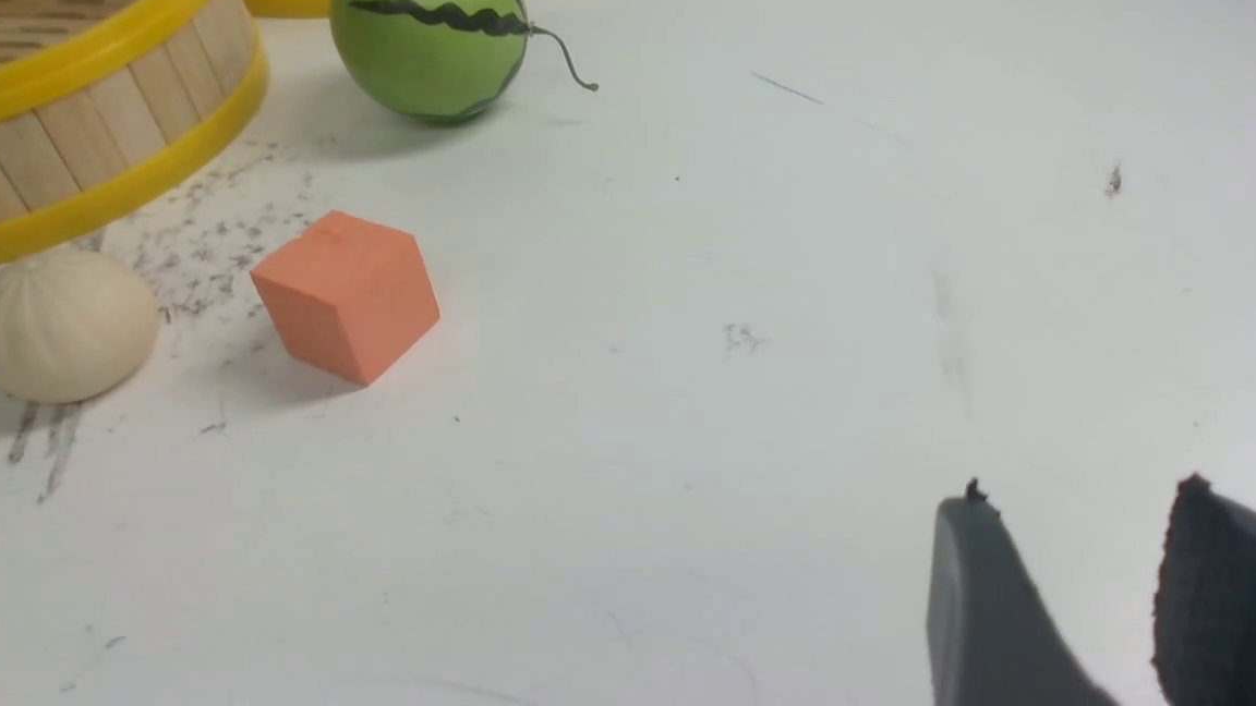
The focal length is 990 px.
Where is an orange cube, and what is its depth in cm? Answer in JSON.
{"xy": [342, 284], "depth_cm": 29.3}
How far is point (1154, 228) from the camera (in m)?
0.334
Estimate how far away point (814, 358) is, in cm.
30.3
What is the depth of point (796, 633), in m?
0.238
